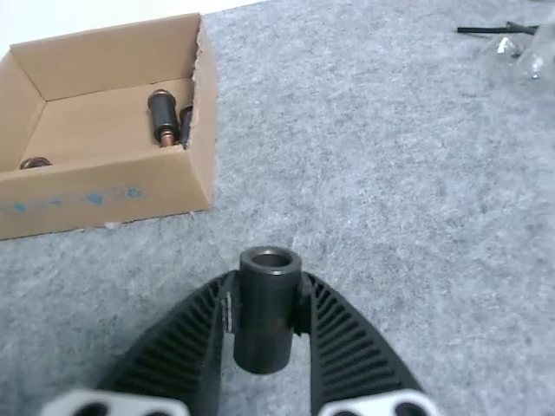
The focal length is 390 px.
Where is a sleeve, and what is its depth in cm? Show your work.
Position in the image: (264, 316)
Endpoints: (256, 373), (274, 247)
Span in pixels = sqrt((274 - 256)**2 + (373 - 247)**2) = 127 px
Actual span ~ 4.2 cm
Depth = focal length * actual span / span in pixels = 390 * 4.2 / 127 = 12.9 cm
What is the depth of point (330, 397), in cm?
7.9
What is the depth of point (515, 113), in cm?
25.8
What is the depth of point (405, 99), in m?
0.280
